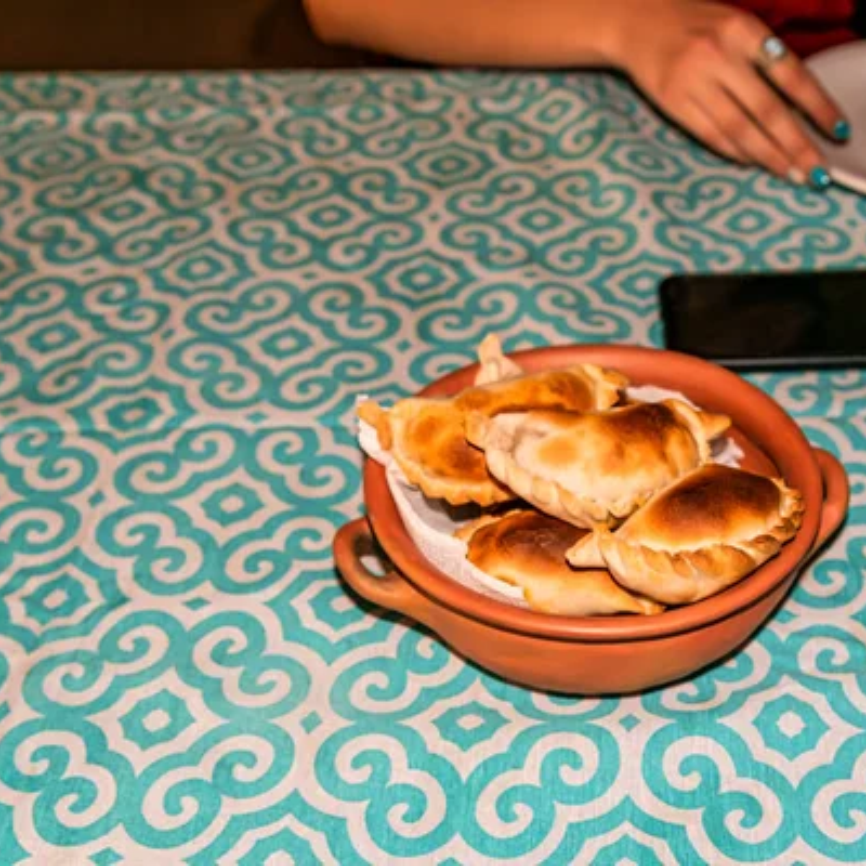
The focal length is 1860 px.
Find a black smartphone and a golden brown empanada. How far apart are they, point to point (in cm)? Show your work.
Black smartphone: pixel (821, 321), depth ≈ 101.1 cm
Golden brown empanada: pixel (444, 427), depth ≈ 78.5 cm
Gap across the image ≈ 19.3 cm
Depth gap = 101.1 - 78.5 = 22.6 cm
Straight-line distance = sqrt(gap across the image^2 + depth gap^2) = sqrt(19.3^2 + 22.6^2) = 29.7 cm
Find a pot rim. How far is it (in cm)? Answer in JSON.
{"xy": [650, 626], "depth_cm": 73.9}
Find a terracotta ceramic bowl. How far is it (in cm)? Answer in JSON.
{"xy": [607, 637], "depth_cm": 73.9}
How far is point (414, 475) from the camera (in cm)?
77.6
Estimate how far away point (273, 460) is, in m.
0.94
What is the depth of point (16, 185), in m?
1.15
